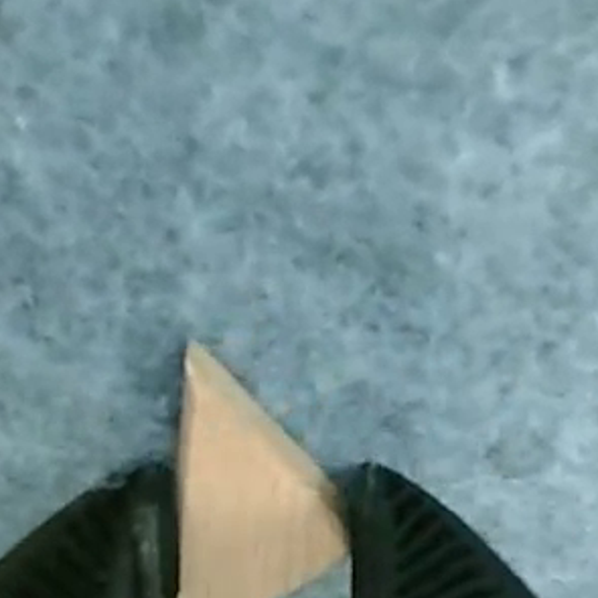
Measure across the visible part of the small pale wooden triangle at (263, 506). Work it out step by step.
Actual size: about 1.9 cm
Endpoints: (181, 501), (336, 512)
Size in pixels = sqrt((336 - 181)^2 + (512 - 501)^2) = 155 px
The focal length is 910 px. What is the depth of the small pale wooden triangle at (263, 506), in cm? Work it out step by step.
Distance from the camera = focal length * actual size / size in pixels = 910 * 1.9 / 155 = 11.2 cm
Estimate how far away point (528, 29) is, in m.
0.093
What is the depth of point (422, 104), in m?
0.097
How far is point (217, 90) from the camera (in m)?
0.097
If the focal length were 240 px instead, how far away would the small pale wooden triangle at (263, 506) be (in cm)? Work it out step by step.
Distance from the camera = focal length * actual size / size in pixels = 240 * 1.9 / 155 = 2.9 cm
